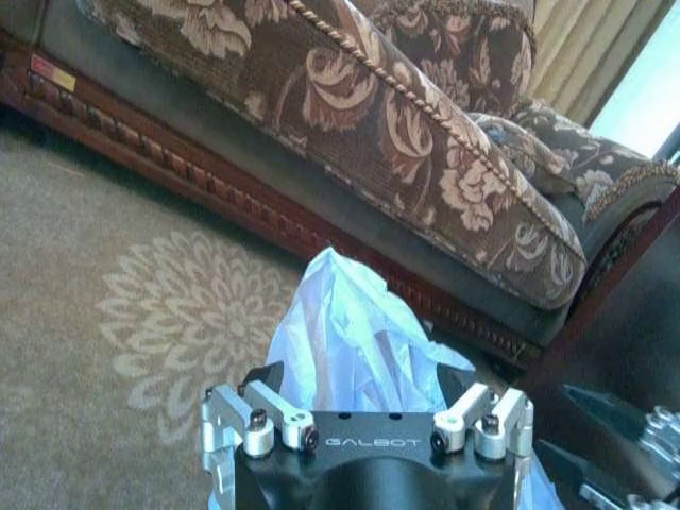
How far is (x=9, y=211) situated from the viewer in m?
0.53

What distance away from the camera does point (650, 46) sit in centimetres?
232.9

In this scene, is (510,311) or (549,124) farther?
(549,124)

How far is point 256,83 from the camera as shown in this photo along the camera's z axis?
0.56 m

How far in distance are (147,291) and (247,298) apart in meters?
0.19

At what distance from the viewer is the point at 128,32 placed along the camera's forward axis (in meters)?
0.49

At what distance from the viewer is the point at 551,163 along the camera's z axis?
106.8cm

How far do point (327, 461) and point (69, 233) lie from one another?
0.64 meters

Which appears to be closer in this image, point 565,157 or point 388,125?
point 388,125

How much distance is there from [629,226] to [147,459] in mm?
1344

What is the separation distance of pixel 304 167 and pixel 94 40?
0.38 meters

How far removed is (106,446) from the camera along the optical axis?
0.41m

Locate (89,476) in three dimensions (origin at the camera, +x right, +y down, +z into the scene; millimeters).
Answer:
(-282, 181, 378)

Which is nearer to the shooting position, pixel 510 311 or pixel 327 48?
pixel 327 48

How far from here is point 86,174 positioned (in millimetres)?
669

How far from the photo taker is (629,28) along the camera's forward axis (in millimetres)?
2530

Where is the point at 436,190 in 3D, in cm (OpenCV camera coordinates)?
(19.2, -10.7, 73.0)
